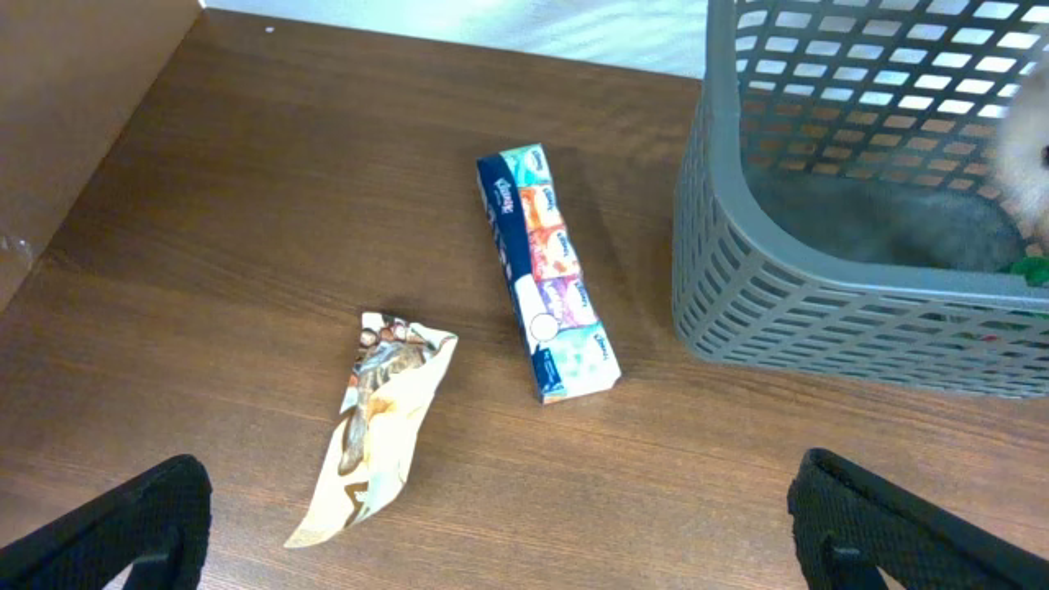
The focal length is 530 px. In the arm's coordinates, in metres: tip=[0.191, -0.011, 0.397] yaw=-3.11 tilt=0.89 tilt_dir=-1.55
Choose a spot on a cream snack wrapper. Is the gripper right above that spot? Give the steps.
Cream snack wrapper: at (405, 351)
Going straight down, the gripper lands at: (516, 530)
Gap right in the image ≈ -0.102 m
Gap up in the image ≈ 0.146 m
Image right, in the arm's axes = (cos(yaw), sin(yaw)) = (cos(-3.11), sin(-3.11)) = (-1.000, -0.032)
Image up, in the arm's axes = (-sin(yaw), cos(yaw)) = (0.032, -1.000)
Move = gap right · image right + gap up · image up = -0.102 · (-1.000, -0.032) + 0.146 · (0.032, -1.000) = (0.107, -0.143) m
Target = tip + move = (0.191, -0.011) + (0.107, -0.143) = (0.298, -0.154) m
Distance to move = √(0.107² + (-0.143)²) = 0.179 m
Lined up (within 0.02 m)? 0.179 ≥ 0.02, so no
